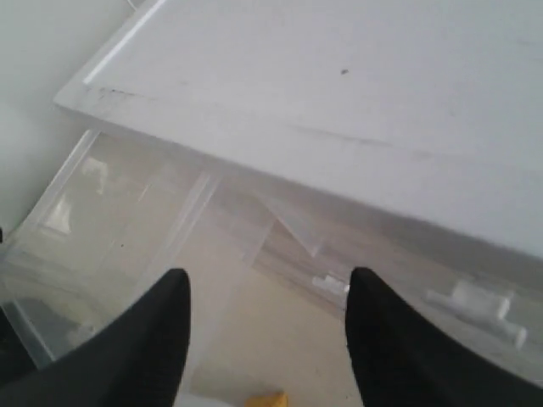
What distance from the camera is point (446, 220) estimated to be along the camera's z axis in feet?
0.30

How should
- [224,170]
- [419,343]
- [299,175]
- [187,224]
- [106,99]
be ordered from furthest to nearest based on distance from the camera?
[187,224]
[106,99]
[224,170]
[299,175]
[419,343]

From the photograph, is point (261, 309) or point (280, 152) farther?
point (261, 309)

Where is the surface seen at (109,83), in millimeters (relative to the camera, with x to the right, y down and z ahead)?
(-94, -59, 247)

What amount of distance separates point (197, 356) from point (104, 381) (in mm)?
354

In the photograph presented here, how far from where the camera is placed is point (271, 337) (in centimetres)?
36.5

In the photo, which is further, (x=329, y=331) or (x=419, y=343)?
(x=329, y=331)

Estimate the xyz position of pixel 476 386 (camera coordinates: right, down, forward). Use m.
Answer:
(0.031, 0.031, 0.064)

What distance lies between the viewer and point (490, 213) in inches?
3.42

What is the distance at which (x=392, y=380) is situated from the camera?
0.08m

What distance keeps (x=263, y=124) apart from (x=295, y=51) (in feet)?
0.13

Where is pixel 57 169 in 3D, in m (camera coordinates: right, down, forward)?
(-0.381, -0.027, 0.754)

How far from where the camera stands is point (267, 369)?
1.149 ft

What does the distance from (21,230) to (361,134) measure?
0.77 metres

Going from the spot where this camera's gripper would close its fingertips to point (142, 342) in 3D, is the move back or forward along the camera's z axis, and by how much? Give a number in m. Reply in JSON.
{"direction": "back", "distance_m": 0.040}

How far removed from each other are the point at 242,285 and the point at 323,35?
0.999ft

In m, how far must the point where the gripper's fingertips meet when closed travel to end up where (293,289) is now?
0.27

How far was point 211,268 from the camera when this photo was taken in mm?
450

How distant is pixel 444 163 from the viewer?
0.324 ft

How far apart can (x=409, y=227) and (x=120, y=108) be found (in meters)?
0.17

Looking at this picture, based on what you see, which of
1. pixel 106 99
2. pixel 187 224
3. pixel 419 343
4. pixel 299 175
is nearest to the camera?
pixel 419 343

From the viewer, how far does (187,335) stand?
0.12m

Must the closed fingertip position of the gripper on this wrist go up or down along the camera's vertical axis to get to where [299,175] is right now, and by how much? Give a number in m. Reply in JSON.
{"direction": "up", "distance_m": 0.035}

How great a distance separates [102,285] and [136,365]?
1.624 ft

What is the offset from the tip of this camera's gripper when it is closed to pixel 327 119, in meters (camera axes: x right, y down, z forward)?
(0.018, -0.052, 0.009)

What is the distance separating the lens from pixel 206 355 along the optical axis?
388 millimetres

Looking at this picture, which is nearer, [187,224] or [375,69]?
[375,69]
